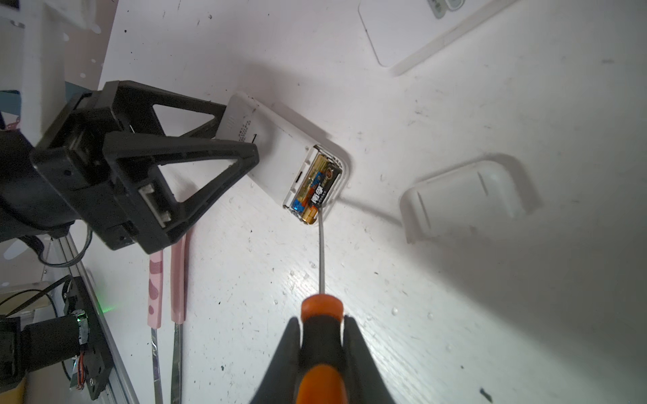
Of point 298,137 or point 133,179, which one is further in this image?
point 298,137

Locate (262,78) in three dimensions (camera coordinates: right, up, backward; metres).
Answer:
(-0.056, 0.104, -0.210)

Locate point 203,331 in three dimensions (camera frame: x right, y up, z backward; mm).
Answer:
(-122, -128, -233)

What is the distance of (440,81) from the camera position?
0.13 m

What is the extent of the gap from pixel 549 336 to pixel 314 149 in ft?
0.50

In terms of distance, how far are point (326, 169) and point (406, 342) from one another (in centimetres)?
11.2

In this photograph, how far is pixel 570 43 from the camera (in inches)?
4.22

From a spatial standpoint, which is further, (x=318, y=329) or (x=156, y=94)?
(x=156, y=94)

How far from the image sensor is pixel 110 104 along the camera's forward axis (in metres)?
0.14

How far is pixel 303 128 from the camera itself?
0.18 metres

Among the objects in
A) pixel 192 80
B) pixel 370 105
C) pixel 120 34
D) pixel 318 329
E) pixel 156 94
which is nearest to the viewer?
pixel 318 329

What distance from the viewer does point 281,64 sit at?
0.20 metres

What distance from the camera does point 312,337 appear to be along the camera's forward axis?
0.08 m

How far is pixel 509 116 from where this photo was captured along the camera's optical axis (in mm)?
117

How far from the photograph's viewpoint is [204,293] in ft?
0.77

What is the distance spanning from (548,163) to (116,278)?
503 millimetres

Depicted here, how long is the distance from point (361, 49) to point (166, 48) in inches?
11.73
